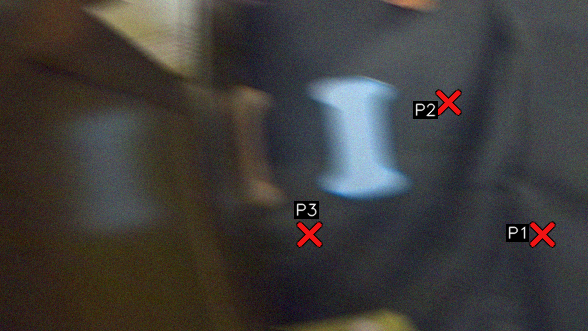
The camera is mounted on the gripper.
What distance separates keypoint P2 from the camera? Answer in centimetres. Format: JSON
{"answer_cm": 69.8}
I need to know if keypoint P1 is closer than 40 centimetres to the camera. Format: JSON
{"answer": false}
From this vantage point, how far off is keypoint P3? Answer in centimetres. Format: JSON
{"answer_cm": 67.8}
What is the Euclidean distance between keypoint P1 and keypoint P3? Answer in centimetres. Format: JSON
{"answer_cm": 61.2}
